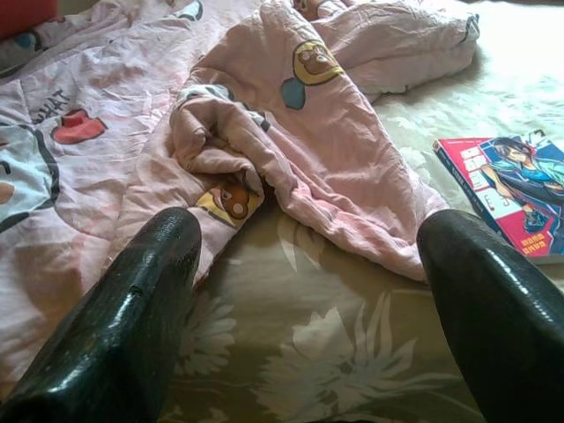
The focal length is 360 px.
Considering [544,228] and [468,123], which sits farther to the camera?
[468,123]

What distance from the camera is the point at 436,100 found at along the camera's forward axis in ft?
1.558

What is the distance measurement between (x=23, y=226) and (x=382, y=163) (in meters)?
0.299

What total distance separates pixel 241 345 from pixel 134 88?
0.355 m

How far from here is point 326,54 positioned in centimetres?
36.7

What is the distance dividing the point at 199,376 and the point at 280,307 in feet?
0.297

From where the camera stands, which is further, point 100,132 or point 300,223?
point 100,132

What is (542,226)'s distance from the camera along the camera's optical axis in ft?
0.992

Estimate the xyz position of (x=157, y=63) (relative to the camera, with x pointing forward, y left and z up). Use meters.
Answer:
(0.496, 0.176, 0.211)

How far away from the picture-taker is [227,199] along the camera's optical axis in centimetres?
28.2

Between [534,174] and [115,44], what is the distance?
1.729ft

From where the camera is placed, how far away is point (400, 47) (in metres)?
0.468

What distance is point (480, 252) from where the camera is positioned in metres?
0.072

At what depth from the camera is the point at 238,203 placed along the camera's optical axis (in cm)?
28.6

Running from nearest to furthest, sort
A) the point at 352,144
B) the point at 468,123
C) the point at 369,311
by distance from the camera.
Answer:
the point at 369,311
the point at 352,144
the point at 468,123

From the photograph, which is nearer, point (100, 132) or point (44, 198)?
point (44, 198)

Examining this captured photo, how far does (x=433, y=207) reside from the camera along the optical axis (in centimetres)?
30.7

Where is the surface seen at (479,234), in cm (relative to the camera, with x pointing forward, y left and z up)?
(7.8, -4.3, -0.4)

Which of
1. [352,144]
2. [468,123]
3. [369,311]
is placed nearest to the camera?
[369,311]

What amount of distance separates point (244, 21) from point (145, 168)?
0.747ft

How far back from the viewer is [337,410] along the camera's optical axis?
0.309m

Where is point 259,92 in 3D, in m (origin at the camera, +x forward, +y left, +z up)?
(0.405, 0.028, 0.138)

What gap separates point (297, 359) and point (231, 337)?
5.3 cm
